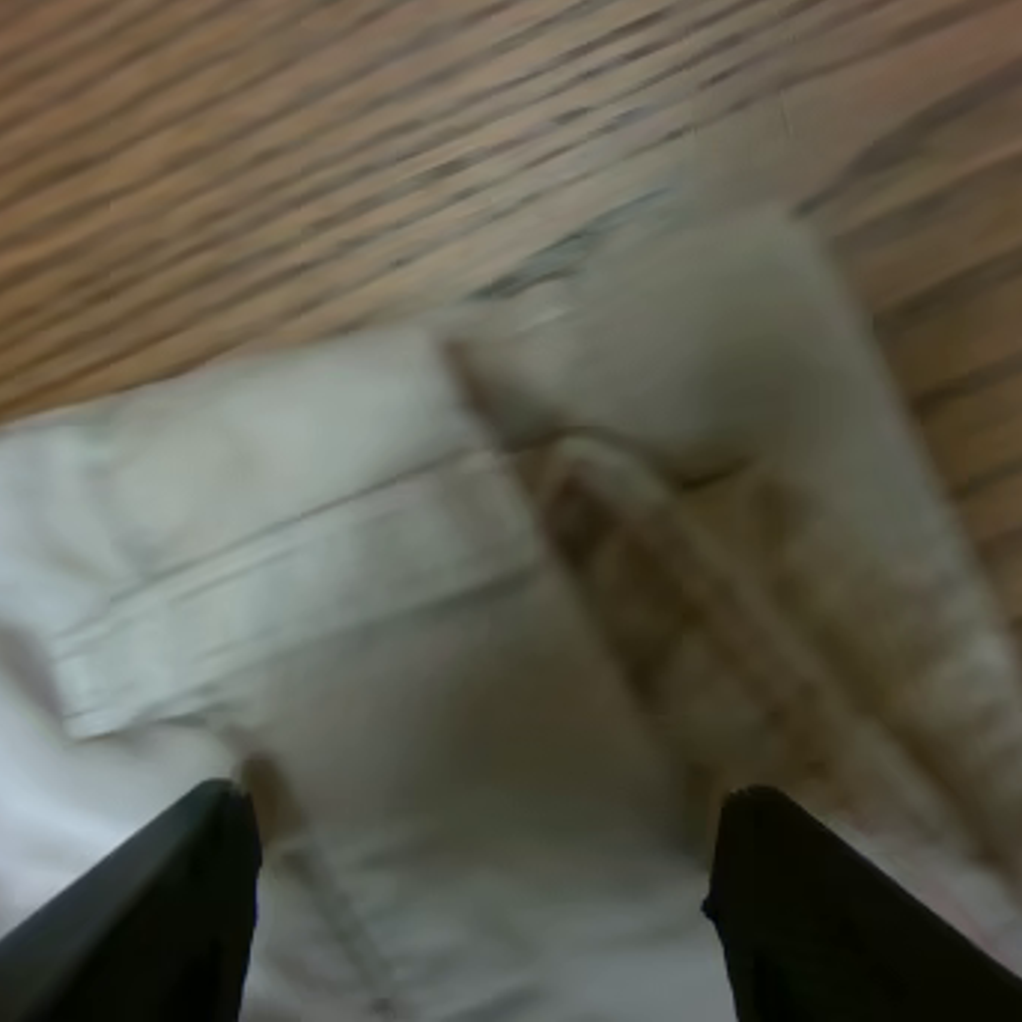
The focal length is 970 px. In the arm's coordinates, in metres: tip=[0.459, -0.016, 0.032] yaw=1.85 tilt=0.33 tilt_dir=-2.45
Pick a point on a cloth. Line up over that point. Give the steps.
Cloth: at (290, 573)
Where the gripper would land: (519, 709)
Gap right in the image ~ -0.032 m
Gap up in the image ~ 0.018 m
Image right, in the arm's axes = (cos(yaw), sin(yaw)) = (cos(1.85), sin(1.85)) = (-0.276, 0.961)
Image up, in the arm's axes = (-sin(yaw), cos(yaw)) = (-0.961, -0.276)
Move = gap right * image right + gap up * image up = -0.032 * (-0.276, 0.961) + 0.018 * (-0.961, -0.276) = (-0.008, -0.036) m
Goal = tip + move = (0.459, -0.016) + (-0.008, -0.036) = (0.451, -0.052) m
Distance to move = sqrt((-0.008)**2 + (-0.036)**2) = 0.037 m
Already lined up (within 0.02 m)? 0.037 >= 0.02, so no
